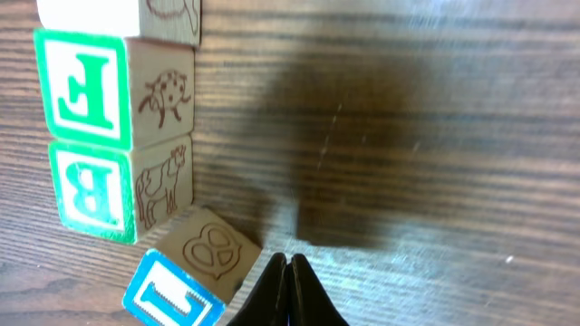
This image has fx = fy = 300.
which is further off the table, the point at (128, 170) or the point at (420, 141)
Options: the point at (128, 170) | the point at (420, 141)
the point at (128, 170)
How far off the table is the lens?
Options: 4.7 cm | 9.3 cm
9.3 cm
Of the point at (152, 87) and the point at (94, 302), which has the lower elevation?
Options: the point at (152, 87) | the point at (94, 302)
the point at (94, 302)
